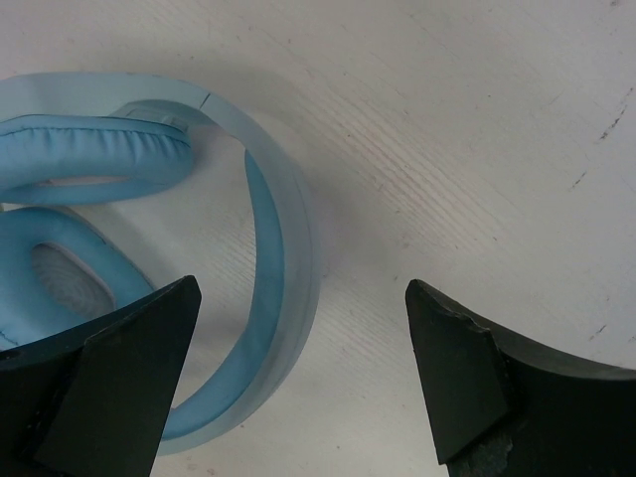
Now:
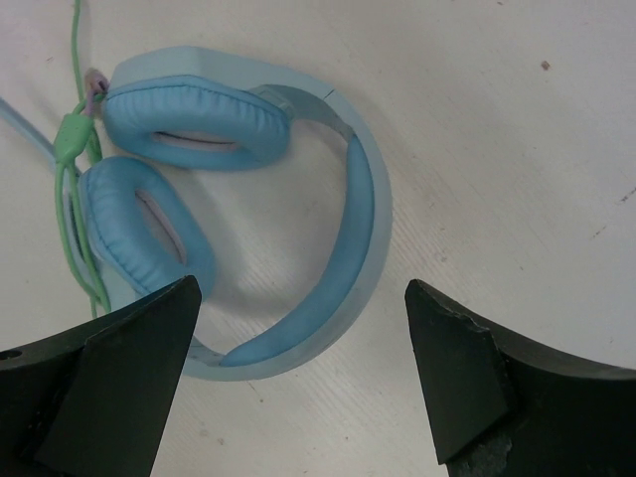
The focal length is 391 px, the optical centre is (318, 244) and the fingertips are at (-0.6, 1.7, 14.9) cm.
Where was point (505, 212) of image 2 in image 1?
[466, 178]
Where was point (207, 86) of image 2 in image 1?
[54, 124]
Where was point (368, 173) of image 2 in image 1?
[269, 191]
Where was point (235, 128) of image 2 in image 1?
[107, 165]
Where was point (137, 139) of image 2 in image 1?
[9, 193]
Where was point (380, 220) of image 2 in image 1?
[293, 237]
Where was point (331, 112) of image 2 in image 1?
[214, 122]
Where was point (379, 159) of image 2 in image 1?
[278, 171]
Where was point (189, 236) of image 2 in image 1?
[114, 276]
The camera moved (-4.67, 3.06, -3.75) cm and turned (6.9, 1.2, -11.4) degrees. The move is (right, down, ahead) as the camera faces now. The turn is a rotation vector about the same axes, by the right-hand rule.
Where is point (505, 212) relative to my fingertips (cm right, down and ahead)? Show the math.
Match in image 1: (466, 178)
Lens distortion: small
Corrected for the turn = (466, 178) rotated by (-6.9, -1.2, 11.4) degrees = (461, 255)
Parallax in x = 461 - 505 = -44 px
Pixels from centre = 461 - 318 = 143 px
Depth = (focal length * move right - pixels from centre * move ahead) / parallax = (391 * (-4.67) - 143 * (-3.75)) / (-44) = (-1825.97 - (-536.25)) / (-44) = -1289.72 / (-44) = 29.3 cm
Right of the camera ≈ 14.2 cm
Down from the camera ≈ -2.4 cm
From the fingertips = (right, down, depth) - fingertips = (14.2, -2.4, 29.3) - (-0.6, 1.7, 14.9) = (14.8, -4.1, 14.4) cm
Between the fingers? no
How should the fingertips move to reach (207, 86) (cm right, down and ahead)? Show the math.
Match in image 1: (54, 124)
Lens distortion: small
Corrected for the turn = (54, 124) rotated by (-6.9, -1.2, 11.4) degrees = (76, 124)
Parallax in x = 76 - 207 = -131 px
Pixels from centre = 76 - 318 = -242 px
Depth = (focal length * move right - pixels from centre * move ahead) / parallax = (391 * (-4.67) - (-242) * (-3.75)) / (-131) = (-1825.97 - 907.5) / (-131) = -2733.47 / (-131) = 20.9 cm
Right of the camera = (x - centre x) * depth / focal length = (207 - 318) * 20.9 / 391 = -5.9 cm
Down from the camera = (y - centre y) * depth / focal length = (86 - 244) * 20.9 / 391 = -8.4 cm
From the fingertips = (right, down, depth) - fingertips = (-5.9, -8.4, 20.9) - (-0.6, 1.7, 14.9) = (-5.3, -10.1, 6.0) cm
Between the fingers? no
